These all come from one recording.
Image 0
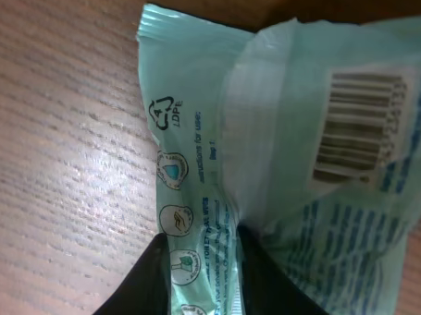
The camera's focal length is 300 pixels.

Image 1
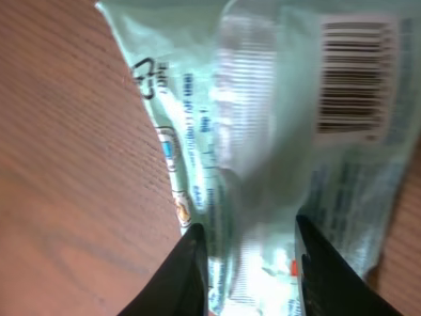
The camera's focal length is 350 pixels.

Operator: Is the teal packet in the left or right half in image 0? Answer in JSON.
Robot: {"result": "right"}
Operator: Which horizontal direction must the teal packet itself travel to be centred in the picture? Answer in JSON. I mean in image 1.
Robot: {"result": "left"}
